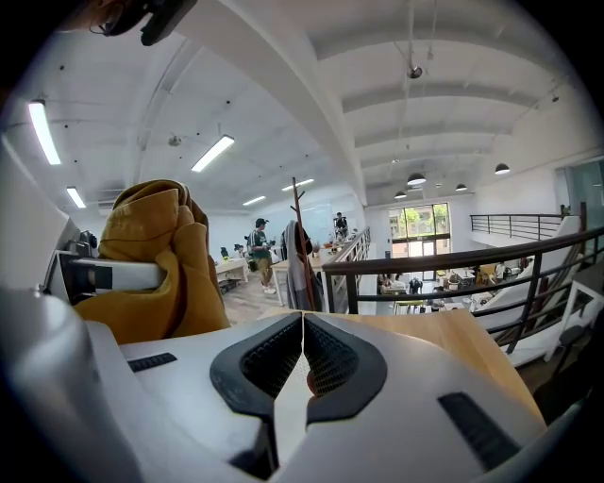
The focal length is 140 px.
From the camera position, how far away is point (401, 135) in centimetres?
286.5

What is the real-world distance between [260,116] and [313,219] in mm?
3739

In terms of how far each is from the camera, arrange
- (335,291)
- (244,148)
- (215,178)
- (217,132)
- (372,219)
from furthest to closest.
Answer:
(372,219), (215,178), (244,148), (217,132), (335,291)

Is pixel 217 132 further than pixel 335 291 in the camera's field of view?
Yes

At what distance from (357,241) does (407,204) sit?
17.628 ft

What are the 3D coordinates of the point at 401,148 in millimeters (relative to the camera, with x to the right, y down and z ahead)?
(3170, -3018, 3515)

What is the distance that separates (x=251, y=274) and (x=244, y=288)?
1140 mm

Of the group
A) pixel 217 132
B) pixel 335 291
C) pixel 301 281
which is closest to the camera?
pixel 335 291

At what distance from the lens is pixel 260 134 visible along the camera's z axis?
268.2 centimetres

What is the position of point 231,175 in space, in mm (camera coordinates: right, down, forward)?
(-2403, -2258, 4259)

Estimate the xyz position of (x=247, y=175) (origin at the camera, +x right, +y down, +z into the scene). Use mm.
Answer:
(-1935, -2348, 4550)

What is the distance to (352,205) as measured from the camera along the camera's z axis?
504.3 centimetres

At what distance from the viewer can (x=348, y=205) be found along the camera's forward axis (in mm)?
5075

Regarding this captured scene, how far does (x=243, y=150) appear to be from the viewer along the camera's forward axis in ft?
10.203

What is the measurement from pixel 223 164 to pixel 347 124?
3491 mm

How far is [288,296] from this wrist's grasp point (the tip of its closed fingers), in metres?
1.225

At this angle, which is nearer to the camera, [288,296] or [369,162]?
[288,296]

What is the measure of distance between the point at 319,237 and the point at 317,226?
1.301 ft

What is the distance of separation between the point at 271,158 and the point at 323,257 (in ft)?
11.026

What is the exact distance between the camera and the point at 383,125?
2731mm

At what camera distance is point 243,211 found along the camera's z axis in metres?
5.867

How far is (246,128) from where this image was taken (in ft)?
7.822

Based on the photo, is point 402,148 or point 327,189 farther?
point 327,189

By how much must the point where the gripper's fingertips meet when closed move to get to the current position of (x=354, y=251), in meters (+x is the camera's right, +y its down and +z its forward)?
(0.702, 0.067, 1.736)

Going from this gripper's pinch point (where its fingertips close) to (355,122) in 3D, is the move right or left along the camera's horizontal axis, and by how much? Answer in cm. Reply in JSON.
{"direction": "right", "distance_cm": 124.7}

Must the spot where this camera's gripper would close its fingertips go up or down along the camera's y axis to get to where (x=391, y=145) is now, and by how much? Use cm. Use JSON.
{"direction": "up", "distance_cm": 299.2}

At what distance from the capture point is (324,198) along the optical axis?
5.265 m
